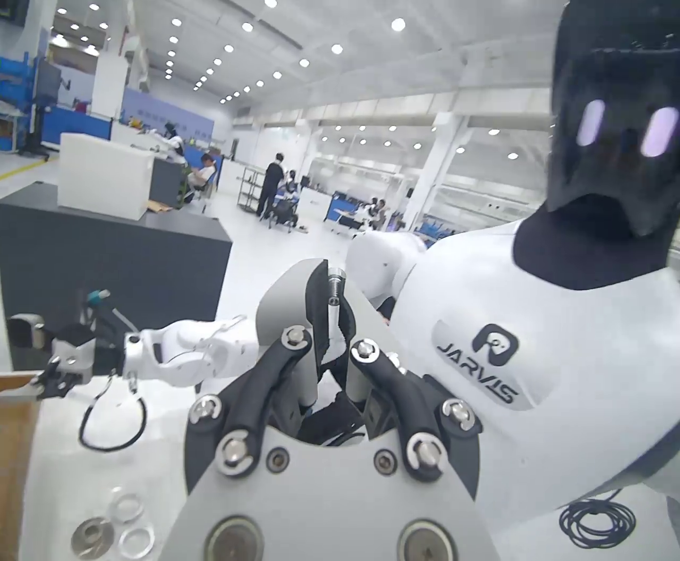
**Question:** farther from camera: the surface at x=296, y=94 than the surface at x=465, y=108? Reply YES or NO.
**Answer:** YES

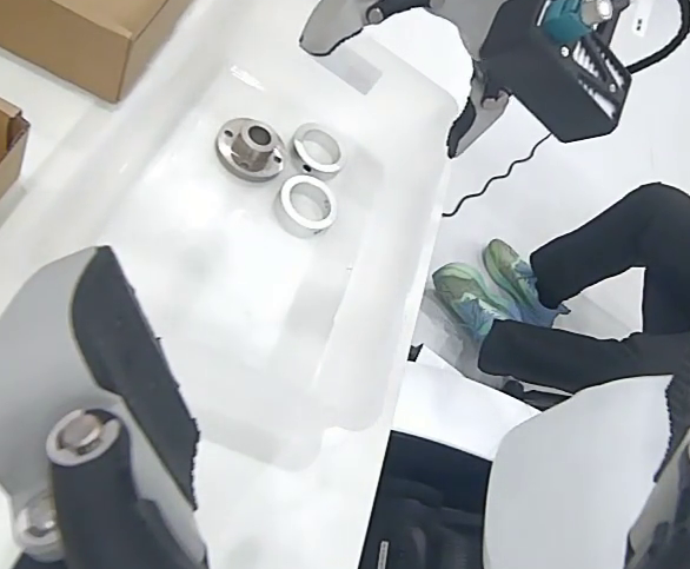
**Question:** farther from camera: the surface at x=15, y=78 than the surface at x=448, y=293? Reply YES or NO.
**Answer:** NO

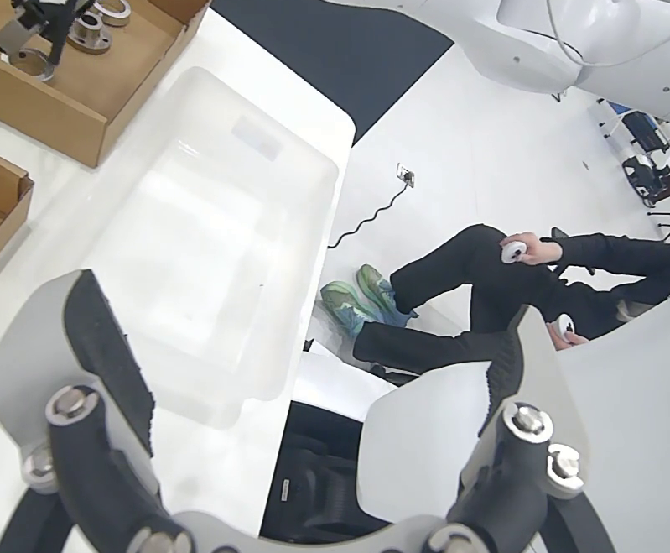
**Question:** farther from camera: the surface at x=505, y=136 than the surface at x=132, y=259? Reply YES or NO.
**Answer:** YES

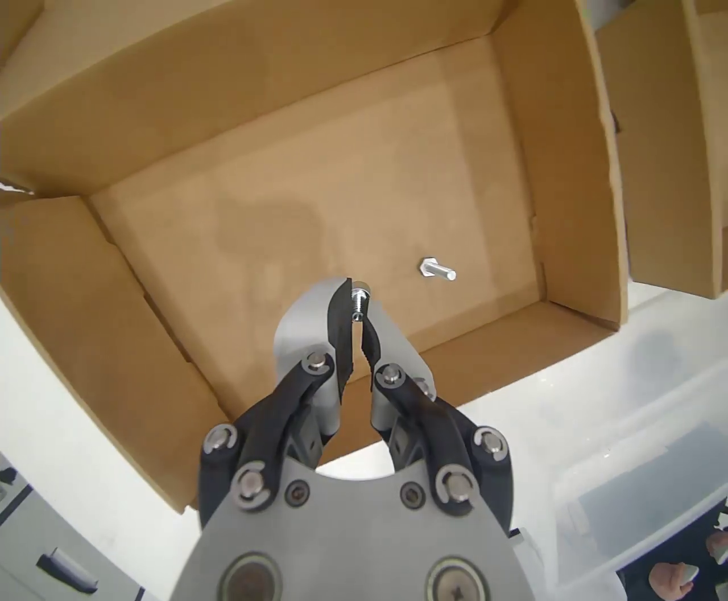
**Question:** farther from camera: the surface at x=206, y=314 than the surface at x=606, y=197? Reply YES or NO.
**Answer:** YES

